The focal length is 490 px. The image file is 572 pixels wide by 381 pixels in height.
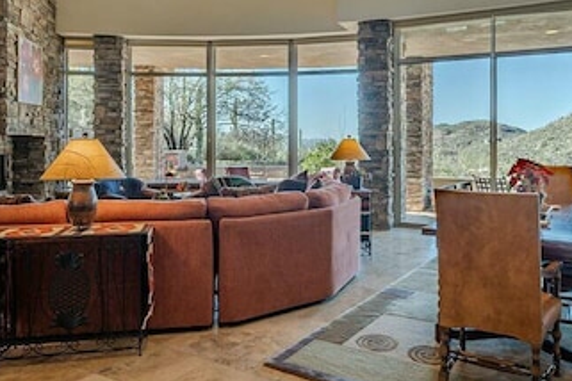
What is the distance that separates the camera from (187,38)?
8090 mm

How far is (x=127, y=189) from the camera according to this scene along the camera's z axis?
6.20 metres

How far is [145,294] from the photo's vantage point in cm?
341

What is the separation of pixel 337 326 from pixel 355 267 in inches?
47.1

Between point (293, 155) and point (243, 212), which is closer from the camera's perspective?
point (243, 212)

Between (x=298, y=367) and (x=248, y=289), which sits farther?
(x=248, y=289)

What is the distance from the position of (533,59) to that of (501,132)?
1.04 metres

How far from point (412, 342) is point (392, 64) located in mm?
4794

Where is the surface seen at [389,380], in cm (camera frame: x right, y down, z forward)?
(58, 103, 280)

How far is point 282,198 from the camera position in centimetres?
395

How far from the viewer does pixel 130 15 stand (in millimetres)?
7734

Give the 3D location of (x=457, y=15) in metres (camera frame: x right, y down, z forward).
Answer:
(2.39, -2.45, 6.49)

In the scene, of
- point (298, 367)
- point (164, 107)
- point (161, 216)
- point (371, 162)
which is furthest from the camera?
point (164, 107)

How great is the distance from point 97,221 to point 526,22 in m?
5.64

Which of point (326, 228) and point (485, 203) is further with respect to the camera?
point (326, 228)

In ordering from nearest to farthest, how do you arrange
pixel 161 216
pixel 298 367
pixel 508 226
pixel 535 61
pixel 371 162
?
pixel 508 226, pixel 298 367, pixel 161 216, pixel 535 61, pixel 371 162

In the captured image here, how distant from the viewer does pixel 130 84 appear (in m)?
8.50

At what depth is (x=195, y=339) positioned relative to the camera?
11.7ft

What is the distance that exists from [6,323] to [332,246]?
7.49ft

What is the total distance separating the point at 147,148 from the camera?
871cm

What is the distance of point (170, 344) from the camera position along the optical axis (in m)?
3.48

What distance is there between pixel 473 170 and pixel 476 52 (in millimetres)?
1646

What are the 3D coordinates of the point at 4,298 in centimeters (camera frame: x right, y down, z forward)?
(-171, 64, 328)
